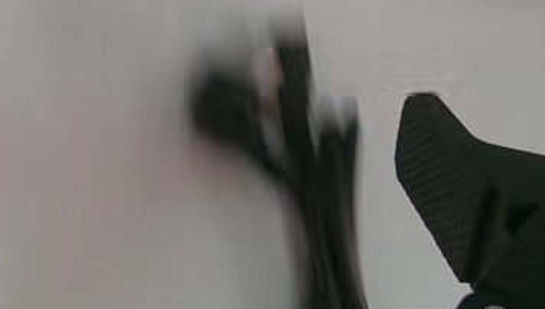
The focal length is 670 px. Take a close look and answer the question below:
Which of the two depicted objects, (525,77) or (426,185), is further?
(525,77)

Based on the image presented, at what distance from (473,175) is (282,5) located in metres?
0.194

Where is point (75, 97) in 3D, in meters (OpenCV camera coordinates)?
(-0.080, -0.023, 0.264)

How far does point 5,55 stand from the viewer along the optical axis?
0.259 m

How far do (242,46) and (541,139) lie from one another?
0.146 meters

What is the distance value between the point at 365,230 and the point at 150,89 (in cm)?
10.8

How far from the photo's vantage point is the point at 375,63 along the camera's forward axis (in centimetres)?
31.2

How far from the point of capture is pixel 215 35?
293 millimetres

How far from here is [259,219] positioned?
288 mm

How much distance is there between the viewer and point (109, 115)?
0.268m

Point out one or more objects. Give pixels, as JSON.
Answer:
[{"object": "cable", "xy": [310, 165]}]

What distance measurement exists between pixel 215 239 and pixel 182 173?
0.098 ft

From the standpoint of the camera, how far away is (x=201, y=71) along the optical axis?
28.9 centimetres

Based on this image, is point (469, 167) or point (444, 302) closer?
point (469, 167)

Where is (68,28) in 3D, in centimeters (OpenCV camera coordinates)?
(-8.6, -5.3, 27.0)

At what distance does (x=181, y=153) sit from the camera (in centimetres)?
28.0

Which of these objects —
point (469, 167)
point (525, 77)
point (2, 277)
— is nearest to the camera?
point (469, 167)

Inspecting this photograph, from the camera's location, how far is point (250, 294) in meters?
0.282
